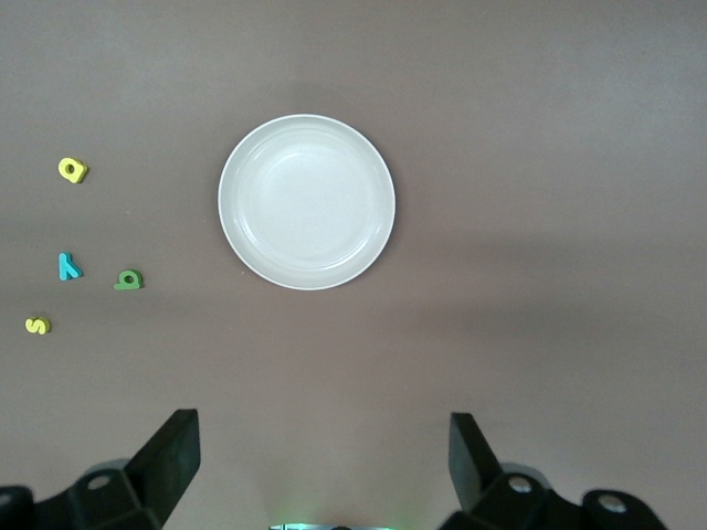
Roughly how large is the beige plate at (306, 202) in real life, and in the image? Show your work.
Actual span ≈ 20.1 cm
Opposite edges: (218, 202), (396, 202)
Apparent span = 396 − 218 = 178 px
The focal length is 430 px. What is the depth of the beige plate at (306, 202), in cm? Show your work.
Depth = focal length × actual span / apparent span = 430 × 20.1 / 178 = 48.6 cm
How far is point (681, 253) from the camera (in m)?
0.524
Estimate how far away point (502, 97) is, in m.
0.472
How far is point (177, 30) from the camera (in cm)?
45.1
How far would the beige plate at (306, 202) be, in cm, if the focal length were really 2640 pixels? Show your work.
Depth = focal length × actual span / apparent span = 2640 × 20.1 / 178 = 298.1 cm
